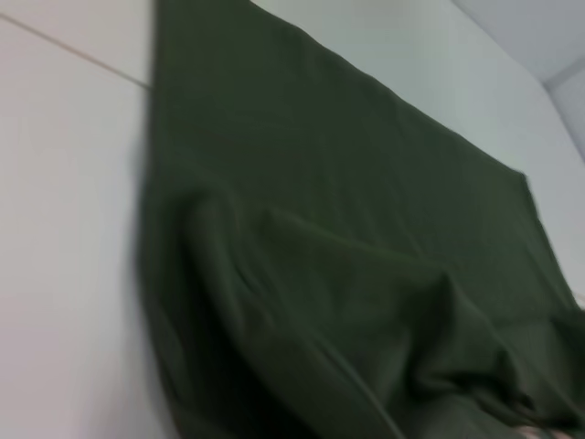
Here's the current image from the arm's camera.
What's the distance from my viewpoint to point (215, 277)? 10.7 inches
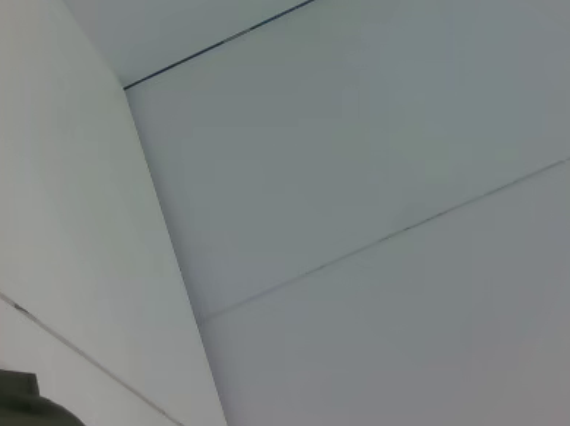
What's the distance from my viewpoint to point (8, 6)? 32.7 inches
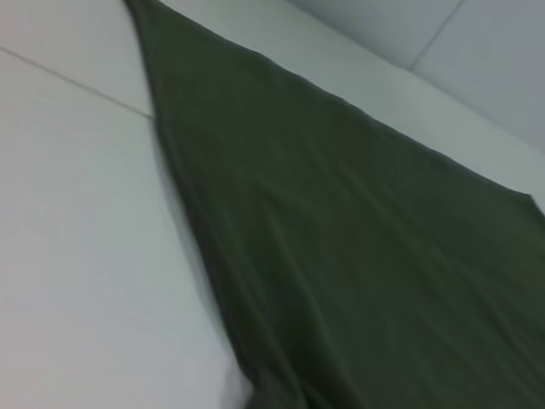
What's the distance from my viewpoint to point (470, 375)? 16.1 inches
